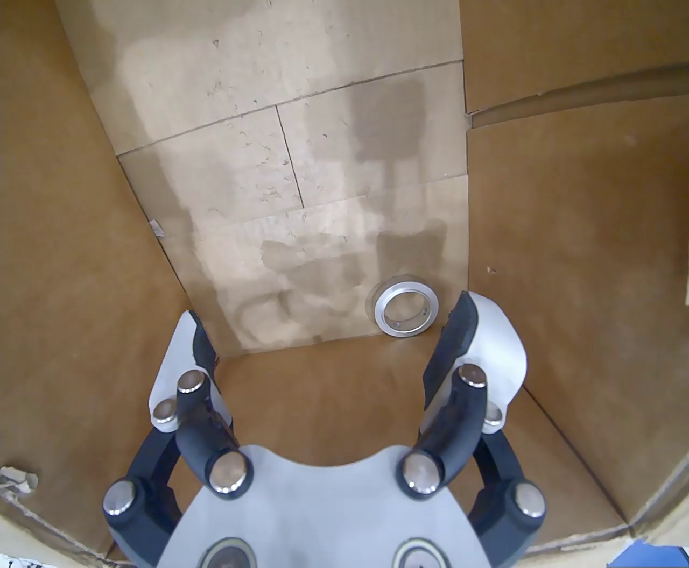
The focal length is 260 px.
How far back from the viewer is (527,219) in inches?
4.84

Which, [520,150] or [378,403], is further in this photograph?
[378,403]

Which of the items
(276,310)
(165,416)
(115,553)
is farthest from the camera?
(276,310)

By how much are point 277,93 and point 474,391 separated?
180mm

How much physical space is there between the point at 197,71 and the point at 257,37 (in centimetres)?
4.0

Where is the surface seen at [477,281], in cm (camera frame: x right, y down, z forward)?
(9.9, -0.1, 18.9)

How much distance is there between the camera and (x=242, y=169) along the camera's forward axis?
0.554ft

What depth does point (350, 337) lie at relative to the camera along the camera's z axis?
22.6 cm

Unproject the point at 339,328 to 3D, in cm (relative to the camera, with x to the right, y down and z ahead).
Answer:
(-0.1, 3.9, 22.2)

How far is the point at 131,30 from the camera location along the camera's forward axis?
132mm

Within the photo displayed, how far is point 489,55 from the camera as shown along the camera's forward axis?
0.390 ft

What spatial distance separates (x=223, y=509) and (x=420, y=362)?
15.4 centimetres

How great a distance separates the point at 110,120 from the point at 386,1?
0.180m

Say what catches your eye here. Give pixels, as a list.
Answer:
- metal ring [407, 313]

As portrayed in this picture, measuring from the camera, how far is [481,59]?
4.97 inches

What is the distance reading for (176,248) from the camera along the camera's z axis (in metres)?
0.191

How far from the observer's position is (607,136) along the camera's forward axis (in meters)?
0.074

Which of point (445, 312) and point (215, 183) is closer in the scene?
point (215, 183)
